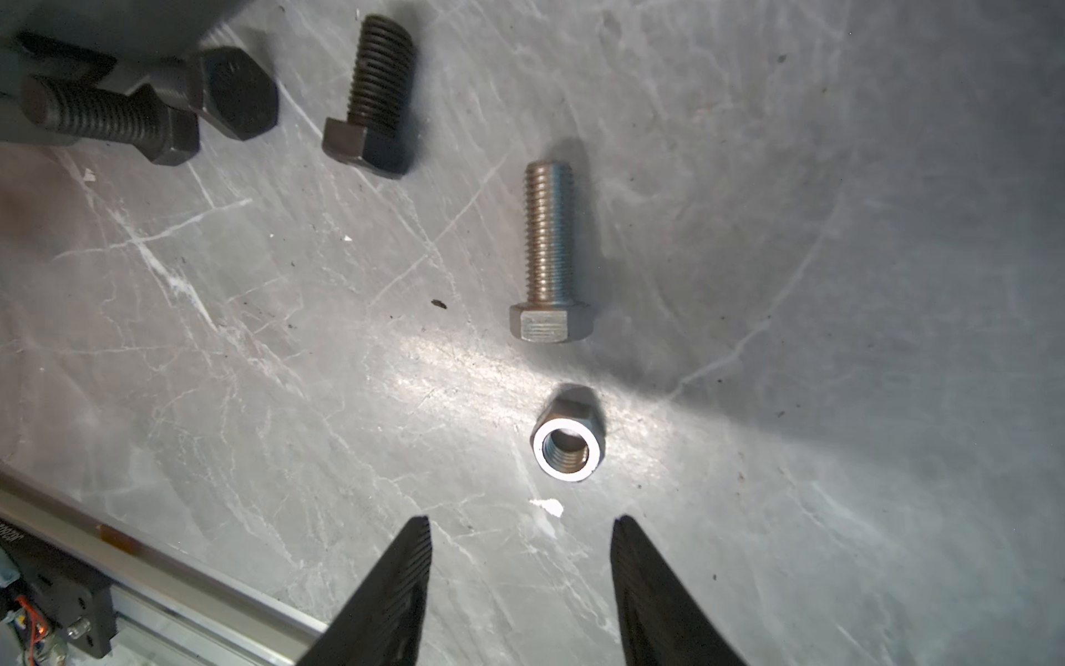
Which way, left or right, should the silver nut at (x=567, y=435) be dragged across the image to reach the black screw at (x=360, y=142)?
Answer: left
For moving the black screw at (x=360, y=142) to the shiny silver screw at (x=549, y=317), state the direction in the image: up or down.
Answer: down
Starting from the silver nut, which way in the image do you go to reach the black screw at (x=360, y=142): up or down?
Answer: up
